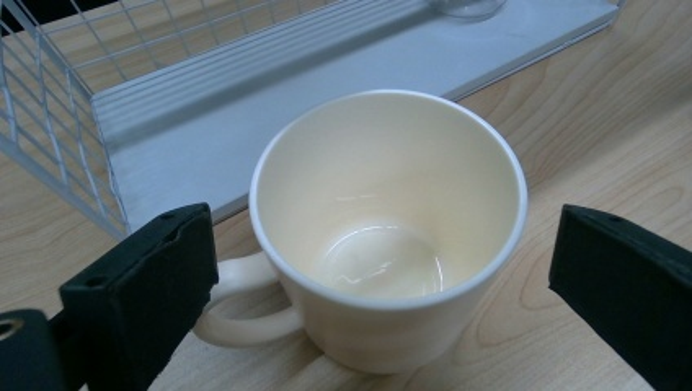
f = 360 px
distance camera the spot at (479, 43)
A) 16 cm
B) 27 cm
B
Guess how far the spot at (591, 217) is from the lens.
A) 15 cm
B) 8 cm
B
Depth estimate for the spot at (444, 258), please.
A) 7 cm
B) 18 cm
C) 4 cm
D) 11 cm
B
